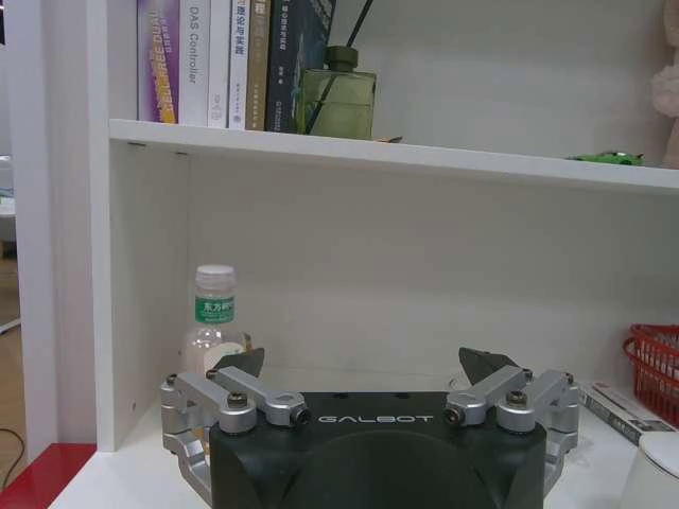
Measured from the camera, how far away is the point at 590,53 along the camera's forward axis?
2.035 feet

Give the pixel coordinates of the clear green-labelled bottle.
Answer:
(212, 318)

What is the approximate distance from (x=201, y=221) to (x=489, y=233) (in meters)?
0.450

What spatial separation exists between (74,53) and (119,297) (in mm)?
406

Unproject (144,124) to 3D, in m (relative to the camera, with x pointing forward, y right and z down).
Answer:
(0.391, -0.184, -0.128)

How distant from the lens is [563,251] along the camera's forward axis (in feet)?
2.203

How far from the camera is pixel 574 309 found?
0.690 metres

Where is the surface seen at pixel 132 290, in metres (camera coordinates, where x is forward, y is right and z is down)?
(0.463, -0.232, 0.033)

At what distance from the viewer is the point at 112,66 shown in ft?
1.268

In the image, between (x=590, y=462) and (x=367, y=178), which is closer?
(x=590, y=462)

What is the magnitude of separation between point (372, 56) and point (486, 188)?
26.1cm

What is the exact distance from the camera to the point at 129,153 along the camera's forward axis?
43.3 centimetres

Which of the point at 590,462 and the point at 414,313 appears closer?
the point at 590,462

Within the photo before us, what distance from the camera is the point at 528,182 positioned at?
1.823 ft

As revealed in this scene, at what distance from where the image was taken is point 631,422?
1.836 ft

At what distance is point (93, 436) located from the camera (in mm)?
698

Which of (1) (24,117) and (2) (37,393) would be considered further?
(2) (37,393)

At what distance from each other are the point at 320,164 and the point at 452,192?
214mm
